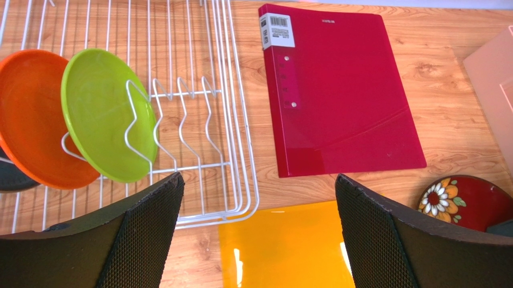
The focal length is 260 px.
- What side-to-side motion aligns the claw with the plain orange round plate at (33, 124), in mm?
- 223 mm to the left
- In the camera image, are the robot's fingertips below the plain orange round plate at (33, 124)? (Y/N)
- Y
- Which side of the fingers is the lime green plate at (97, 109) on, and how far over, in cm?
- 17.0 cm to the left
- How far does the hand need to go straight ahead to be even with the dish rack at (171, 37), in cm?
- 33.2 cm
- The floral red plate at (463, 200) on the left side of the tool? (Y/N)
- N
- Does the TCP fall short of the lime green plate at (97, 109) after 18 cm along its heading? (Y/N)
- N
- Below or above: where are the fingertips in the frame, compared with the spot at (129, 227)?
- above
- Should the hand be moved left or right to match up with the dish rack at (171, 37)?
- left
